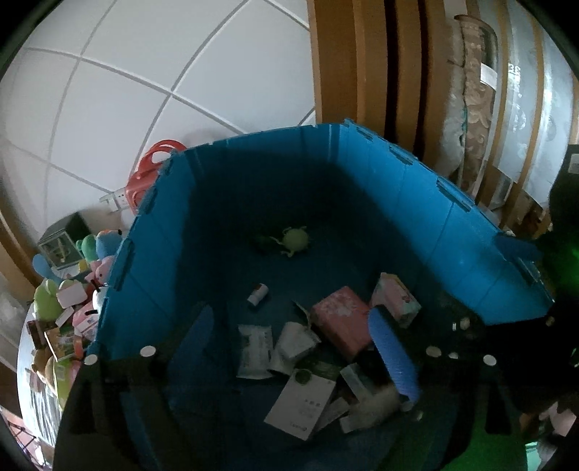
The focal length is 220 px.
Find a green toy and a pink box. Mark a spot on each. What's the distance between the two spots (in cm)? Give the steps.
Green toy: pixel (296, 239), depth ~ 51.9 cm
Pink box: pixel (340, 314), depth ~ 35.5 cm
Difference across the image ~ 14.5 cm
Depth difference = 51.9 - 35.5 = 16.4 cm
Distance = sqrt(difference across the image**2 + depth difference**2) = sqrt(14.5**2 + 16.4**2) = 21.9 cm
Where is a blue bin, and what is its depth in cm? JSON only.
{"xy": [375, 211], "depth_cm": 40.1}
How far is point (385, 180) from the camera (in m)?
0.346
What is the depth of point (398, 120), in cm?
56.6
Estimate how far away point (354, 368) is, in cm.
30.8
